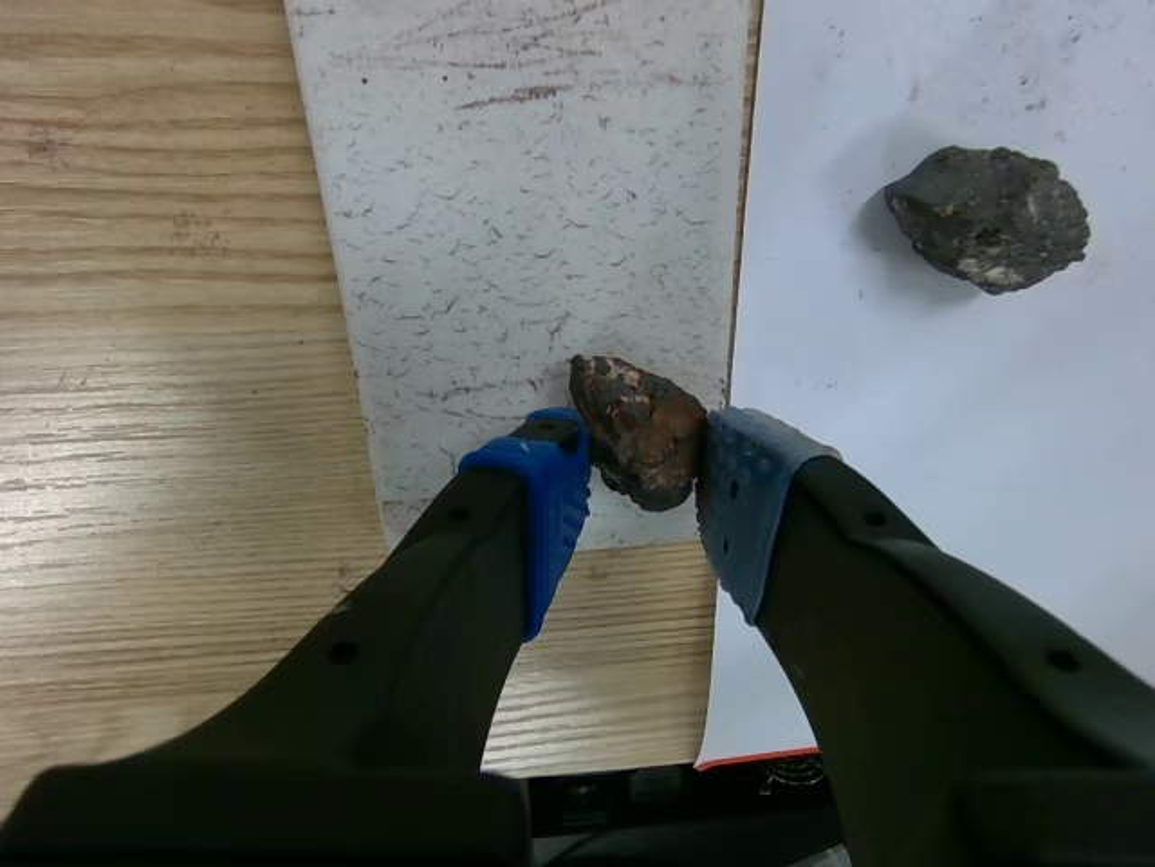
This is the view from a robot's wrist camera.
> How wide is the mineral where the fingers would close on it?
0.8 inches
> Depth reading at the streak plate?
4.1 inches
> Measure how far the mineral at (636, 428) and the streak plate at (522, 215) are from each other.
1.6 inches
